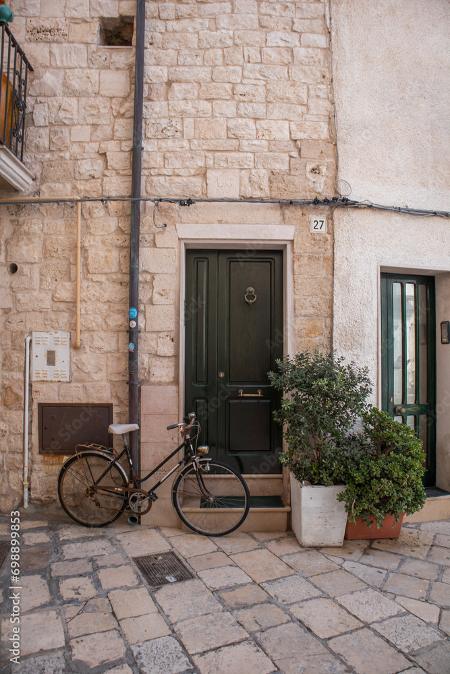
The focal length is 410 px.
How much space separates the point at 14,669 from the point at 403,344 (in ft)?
13.3

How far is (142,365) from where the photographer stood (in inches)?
152

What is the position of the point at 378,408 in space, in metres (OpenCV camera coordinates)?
(1.47, 0.69, 3.91)

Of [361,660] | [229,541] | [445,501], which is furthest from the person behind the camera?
[445,501]

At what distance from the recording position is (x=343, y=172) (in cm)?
395

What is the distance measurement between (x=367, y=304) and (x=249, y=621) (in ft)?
9.23

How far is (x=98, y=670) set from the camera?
6.55ft

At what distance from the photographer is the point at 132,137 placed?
3914 millimetres

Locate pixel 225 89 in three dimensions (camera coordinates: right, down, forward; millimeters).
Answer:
(6, -2371, 3916)

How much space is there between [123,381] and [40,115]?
8.92 feet

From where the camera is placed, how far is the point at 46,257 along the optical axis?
13.0 ft

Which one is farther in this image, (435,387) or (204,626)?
(435,387)

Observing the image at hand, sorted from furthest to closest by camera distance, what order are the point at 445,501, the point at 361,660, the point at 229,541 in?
the point at 445,501, the point at 229,541, the point at 361,660

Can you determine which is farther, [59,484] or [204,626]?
[59,484]

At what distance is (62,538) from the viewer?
3439 mm

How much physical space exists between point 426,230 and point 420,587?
10.3 ft

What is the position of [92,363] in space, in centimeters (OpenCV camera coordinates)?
(-126, 25, 390)

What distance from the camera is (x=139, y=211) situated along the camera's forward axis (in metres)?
3.82

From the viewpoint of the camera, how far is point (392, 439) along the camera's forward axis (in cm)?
338

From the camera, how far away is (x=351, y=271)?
394 centimetres

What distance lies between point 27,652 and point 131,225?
10.3ft

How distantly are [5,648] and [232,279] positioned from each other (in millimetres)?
3185
